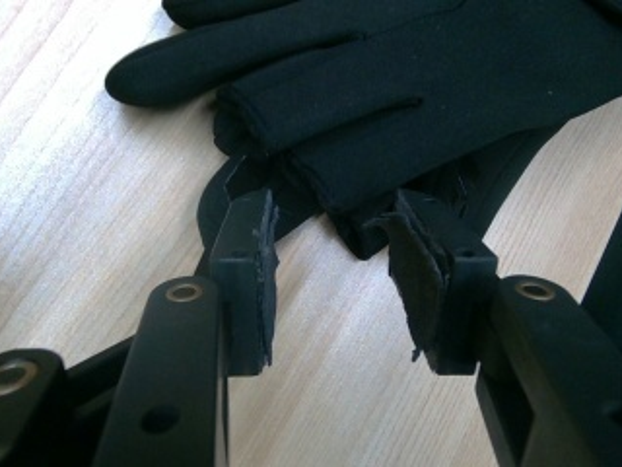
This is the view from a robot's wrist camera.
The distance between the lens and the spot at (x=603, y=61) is 0.153m.
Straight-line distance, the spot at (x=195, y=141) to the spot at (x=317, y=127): 0.044m.
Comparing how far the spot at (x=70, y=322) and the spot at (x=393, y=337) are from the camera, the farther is the spot at (x=393, y=337).
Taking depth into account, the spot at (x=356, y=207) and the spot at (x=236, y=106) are 0.050m apart.
